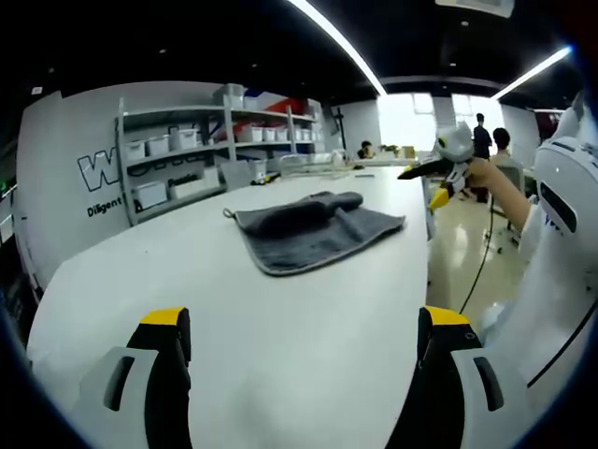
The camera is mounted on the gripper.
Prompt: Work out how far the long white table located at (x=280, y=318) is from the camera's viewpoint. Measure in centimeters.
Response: 19.4

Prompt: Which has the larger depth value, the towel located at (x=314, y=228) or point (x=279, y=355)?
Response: towel located at (x=314, y=228)

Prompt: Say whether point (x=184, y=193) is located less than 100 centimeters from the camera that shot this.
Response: no

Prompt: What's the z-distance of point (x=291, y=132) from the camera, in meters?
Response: 3.439

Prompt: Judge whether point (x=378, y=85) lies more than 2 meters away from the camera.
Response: yes

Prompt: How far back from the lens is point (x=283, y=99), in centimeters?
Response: 410.9

